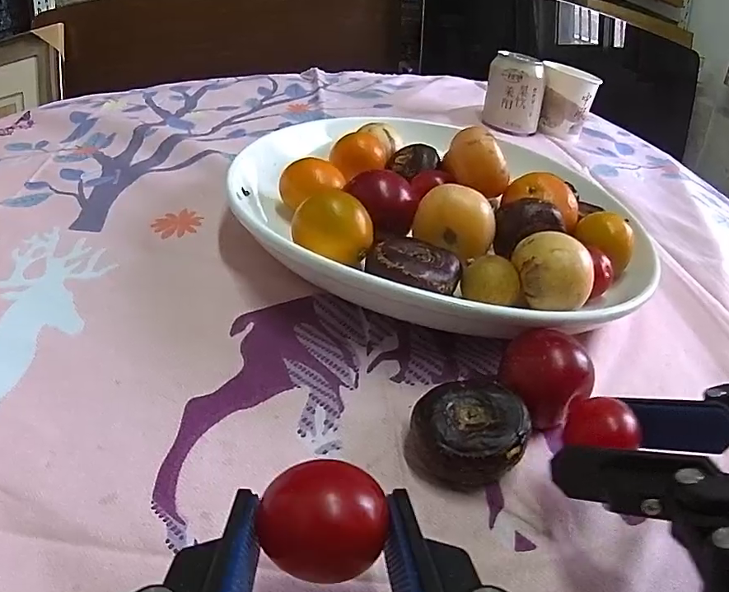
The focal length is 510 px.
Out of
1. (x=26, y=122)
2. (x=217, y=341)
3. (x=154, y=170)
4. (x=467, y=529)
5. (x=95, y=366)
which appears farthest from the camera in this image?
(x=26, y=122)

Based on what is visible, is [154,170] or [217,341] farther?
[154,170]

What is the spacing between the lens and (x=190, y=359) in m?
0.204

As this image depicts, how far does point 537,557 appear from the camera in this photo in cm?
14.5

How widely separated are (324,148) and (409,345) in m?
0.194

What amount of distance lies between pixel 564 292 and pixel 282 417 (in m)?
0.134

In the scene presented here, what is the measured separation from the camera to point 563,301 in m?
0.219

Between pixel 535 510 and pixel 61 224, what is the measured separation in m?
0.316

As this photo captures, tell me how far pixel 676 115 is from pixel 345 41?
107.7 cm

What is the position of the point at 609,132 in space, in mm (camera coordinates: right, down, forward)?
(330, -231, 604)

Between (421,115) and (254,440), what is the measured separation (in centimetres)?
46.1

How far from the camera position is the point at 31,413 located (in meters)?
0.165

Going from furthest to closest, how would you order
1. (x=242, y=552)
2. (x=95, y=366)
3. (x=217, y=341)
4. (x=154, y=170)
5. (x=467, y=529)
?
(x=154, y=170)
(x=217, y=341)
(x=95, y=366)
(x=467, y=529)
(x=242, y=552)

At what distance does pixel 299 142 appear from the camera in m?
0.350

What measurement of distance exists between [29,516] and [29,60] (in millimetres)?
1212

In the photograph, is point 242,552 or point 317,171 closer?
point 242,552

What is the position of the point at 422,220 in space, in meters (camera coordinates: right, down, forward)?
(0.029, -0.038, 0.251)

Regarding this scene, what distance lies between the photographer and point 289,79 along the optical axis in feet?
2.011

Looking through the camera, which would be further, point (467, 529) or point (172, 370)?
point (172, 370)

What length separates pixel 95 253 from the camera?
26.2 centimetres

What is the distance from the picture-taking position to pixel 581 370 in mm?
182

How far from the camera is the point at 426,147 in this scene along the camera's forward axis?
331 millimetres

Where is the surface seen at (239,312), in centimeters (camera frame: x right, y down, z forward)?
(-5.8, 0.7, 23.3)
